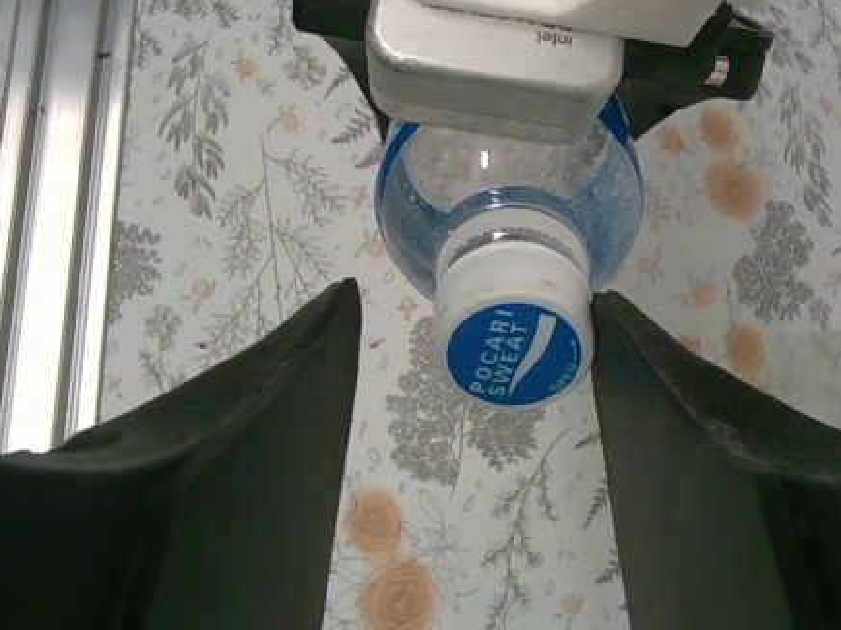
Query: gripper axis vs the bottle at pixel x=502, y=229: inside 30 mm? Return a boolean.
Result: true
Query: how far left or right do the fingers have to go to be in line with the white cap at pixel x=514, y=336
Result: right by 8 mm
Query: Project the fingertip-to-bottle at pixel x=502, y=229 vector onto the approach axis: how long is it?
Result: 11 mm
